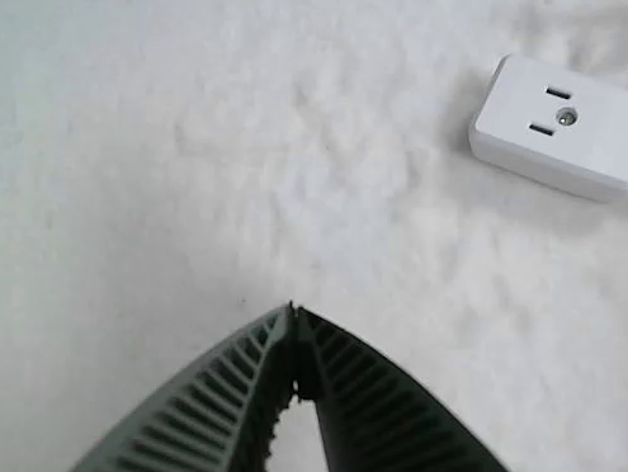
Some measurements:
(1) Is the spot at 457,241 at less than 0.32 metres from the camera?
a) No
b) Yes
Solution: b)
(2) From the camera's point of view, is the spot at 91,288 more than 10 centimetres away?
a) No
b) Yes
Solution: b)
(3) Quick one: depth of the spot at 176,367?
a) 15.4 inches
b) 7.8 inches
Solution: b)
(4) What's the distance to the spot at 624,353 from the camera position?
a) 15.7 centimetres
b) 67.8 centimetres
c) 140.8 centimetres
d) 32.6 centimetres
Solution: a)
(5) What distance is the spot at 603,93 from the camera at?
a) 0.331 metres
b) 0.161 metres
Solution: b)
